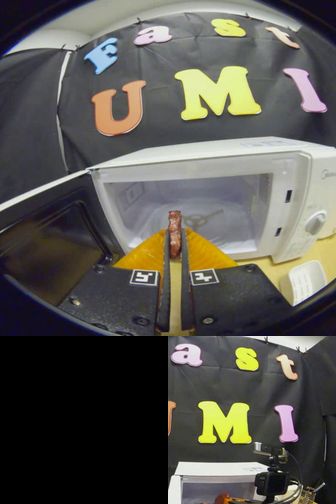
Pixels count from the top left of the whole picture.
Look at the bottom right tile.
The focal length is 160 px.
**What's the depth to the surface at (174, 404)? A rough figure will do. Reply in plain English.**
I'd estimate 0.85 m.

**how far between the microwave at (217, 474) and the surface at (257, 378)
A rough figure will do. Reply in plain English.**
I'd say 0.90 m.

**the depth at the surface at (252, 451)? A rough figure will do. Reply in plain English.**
The camera is 0.99 m from the surface at (252, 451).

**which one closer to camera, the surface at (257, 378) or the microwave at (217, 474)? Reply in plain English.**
It's the microwave at (217, 474).

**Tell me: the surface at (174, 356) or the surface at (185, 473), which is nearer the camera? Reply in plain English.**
The nearer one is the surface at (185, 473).

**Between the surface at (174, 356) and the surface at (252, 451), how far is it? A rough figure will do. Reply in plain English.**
roughly 0.91 m

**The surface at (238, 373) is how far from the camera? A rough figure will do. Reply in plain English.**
The surface at (238, 373) sits about 1.10 m away.

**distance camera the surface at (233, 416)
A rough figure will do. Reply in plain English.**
It's roughly 1.00 m from the lens.

